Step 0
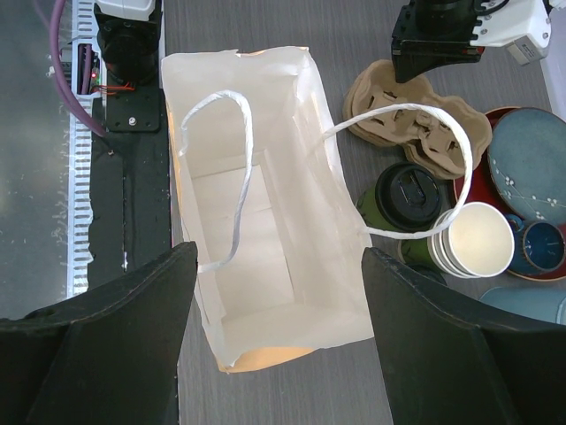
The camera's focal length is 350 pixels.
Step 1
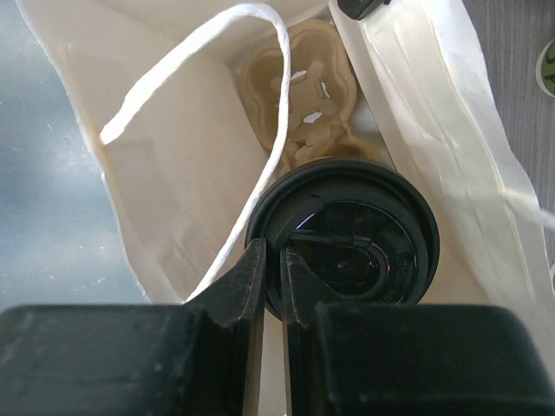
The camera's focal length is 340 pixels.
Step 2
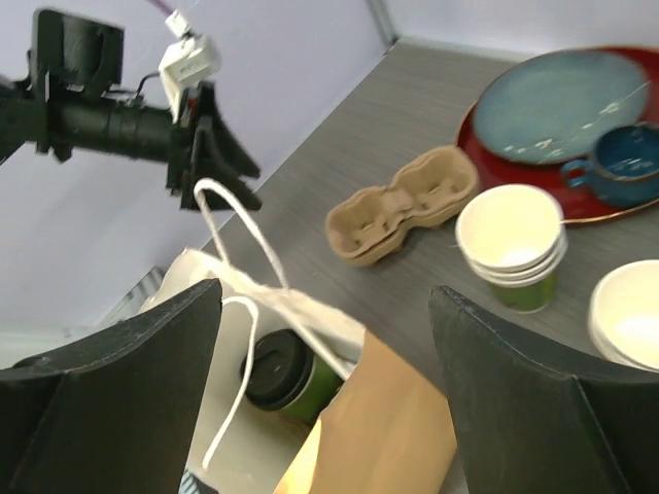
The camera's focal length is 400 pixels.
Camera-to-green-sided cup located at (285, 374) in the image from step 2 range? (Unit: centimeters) 36.3 cm
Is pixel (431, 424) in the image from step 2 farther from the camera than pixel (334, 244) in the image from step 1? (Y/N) Y
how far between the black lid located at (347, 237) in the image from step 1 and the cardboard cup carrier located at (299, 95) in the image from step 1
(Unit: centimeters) 15.6 cm
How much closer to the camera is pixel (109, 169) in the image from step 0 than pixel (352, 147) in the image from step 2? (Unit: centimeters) 27.6 cm
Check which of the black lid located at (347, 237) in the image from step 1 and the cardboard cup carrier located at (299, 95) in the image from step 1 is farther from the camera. The cardboard cup carrier
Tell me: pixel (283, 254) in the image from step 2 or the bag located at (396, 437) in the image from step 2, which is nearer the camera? The bag located at (396, 437) in the image from step 2
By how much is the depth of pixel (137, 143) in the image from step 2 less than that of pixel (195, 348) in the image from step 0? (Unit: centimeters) 6.7 cm
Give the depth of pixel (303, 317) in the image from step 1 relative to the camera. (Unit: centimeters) 6.8 cm
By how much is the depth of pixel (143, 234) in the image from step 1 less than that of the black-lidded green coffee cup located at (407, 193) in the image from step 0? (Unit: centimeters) 27.8 cm
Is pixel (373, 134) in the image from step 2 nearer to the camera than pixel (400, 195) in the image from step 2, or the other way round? Pixel (400, 195) in the image from step 2
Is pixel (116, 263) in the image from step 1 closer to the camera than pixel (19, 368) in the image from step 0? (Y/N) N
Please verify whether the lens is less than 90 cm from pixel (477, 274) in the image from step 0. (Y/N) Y
